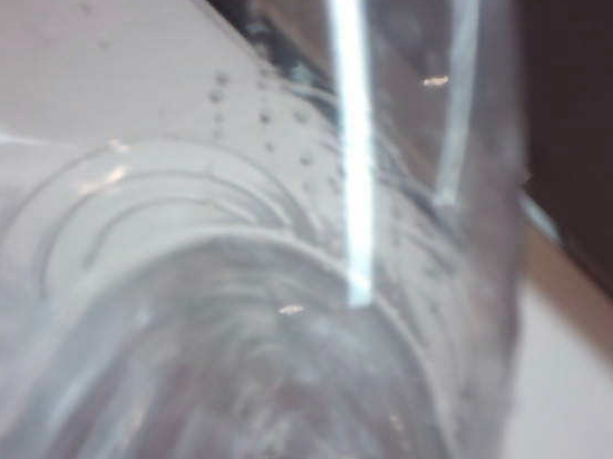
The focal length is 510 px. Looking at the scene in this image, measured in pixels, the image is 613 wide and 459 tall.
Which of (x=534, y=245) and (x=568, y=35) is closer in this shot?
(x=568, y=35)

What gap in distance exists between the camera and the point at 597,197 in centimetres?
51.0

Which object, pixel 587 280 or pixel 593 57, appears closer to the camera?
pixel 593 57

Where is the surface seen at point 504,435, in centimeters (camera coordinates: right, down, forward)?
(14.7, 15.3, 37.3)

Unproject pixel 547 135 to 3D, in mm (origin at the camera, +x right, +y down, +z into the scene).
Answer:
(241, -94, 501)

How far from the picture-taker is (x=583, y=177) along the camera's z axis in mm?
505

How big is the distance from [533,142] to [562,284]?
163 mm

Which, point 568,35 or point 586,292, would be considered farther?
point 586,292

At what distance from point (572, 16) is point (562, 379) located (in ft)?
1.054

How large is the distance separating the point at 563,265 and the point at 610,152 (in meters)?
0.153

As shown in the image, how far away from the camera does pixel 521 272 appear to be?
51.9cm

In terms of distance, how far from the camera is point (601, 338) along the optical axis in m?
0.529

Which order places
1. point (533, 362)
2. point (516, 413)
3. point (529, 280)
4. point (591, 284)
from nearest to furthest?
point (516, 413) < point (533, 362) < point (529, 280) < point (591, 284)

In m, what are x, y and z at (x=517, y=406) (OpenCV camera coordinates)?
(0.167, 0.140, 0.396)

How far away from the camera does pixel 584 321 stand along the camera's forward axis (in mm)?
531

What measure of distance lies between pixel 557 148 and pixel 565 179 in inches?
1.40

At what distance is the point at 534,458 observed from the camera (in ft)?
1.220

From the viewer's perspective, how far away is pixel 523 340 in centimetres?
45.3

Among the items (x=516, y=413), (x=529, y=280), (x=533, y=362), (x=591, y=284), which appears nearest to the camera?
(x=516, y=413)

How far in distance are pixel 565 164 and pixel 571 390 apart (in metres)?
0.220

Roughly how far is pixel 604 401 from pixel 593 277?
160 mm

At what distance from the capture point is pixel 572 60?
1.494 ft

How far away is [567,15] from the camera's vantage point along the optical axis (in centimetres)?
43.8
